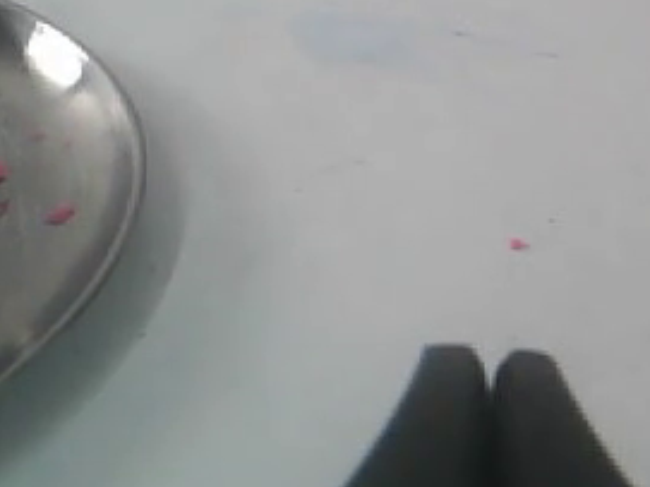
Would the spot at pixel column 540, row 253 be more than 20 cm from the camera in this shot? yep
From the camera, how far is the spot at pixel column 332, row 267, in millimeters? It's 386 mm away.
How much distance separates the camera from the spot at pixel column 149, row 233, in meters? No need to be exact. It's about 0.39 m away.
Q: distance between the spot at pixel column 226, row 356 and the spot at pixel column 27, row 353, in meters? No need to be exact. roughly 0.05 m
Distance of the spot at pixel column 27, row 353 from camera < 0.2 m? nope
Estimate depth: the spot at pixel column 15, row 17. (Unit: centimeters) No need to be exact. The depth is 45 cm.
